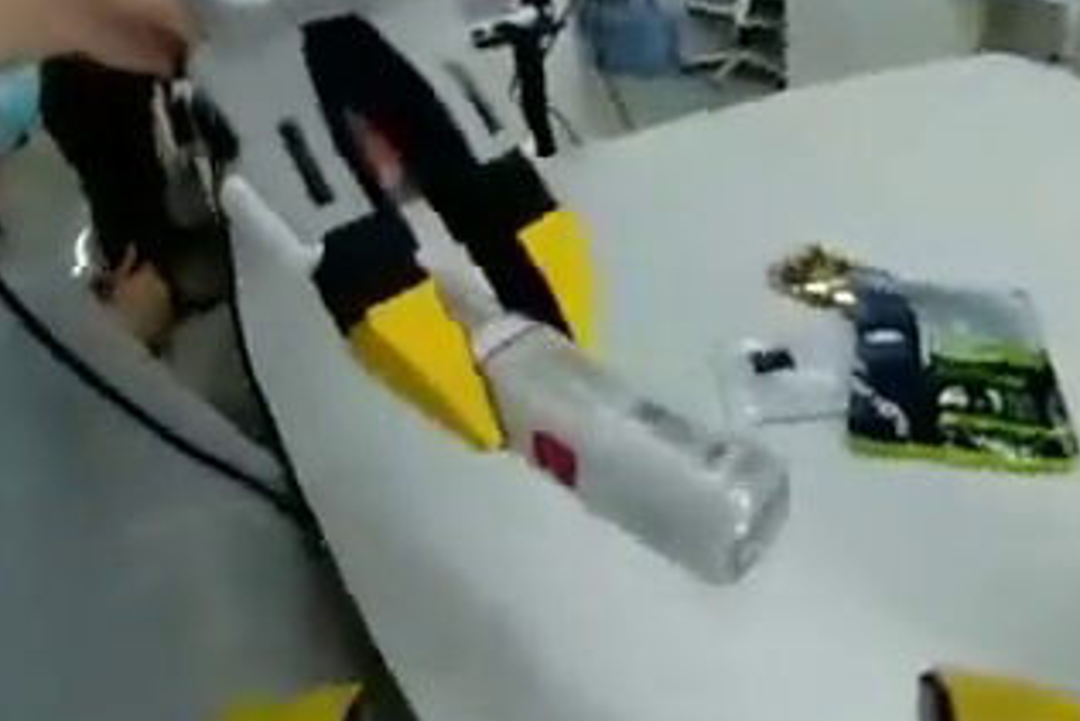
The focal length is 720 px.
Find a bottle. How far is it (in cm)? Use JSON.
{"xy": [695, 493], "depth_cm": 15.5}
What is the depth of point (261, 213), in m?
0.152
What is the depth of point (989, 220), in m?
0.492
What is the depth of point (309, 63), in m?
0.166
